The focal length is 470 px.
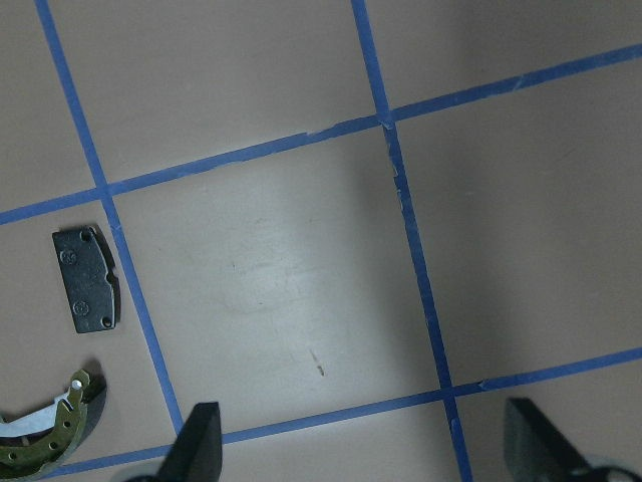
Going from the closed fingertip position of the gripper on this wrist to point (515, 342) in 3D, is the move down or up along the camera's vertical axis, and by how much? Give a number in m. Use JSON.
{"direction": "down", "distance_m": 0.027}

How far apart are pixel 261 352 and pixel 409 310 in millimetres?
134

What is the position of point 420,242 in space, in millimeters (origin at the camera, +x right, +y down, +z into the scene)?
(80, 0, 383)

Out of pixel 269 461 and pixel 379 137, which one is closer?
pixel 379 137

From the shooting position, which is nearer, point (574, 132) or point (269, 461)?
point (574, 132)

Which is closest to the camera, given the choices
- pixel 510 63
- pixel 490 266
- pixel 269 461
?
pixel 510 63

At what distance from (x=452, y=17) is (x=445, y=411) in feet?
1.06

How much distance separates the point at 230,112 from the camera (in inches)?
14.66

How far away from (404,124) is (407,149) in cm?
2.0

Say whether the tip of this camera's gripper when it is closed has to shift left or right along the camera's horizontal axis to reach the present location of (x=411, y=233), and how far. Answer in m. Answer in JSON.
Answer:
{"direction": "right", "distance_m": 0.060}

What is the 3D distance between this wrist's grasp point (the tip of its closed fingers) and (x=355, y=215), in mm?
236

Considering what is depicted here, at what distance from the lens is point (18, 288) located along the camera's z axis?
40.8 centimetres

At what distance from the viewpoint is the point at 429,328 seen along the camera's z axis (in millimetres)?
395

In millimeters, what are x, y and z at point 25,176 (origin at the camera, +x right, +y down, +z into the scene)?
(-251, -56, 390)

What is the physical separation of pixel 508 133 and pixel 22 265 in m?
0.42

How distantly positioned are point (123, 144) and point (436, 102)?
0.834 feet

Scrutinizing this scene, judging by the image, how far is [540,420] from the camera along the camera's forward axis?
0.13 metres

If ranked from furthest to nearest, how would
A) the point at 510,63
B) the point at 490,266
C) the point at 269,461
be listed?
the point at 269,461 → the point at 490,266 → the point at 510,63

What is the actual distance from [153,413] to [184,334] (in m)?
0.08

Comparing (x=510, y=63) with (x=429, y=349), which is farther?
(x=429, y=349)

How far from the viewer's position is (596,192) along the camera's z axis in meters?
0.37

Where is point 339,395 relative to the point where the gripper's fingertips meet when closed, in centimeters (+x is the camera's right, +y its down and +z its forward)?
(0.2, 7.7, 25.0)

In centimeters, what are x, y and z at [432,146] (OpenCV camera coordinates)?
(8.6, -7.7, 36.9)

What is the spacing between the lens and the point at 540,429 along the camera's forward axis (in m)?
0.12

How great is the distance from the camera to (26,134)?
384 millimetres

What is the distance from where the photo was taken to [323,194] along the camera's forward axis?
0.38 m

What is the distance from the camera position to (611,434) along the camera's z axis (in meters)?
0.40
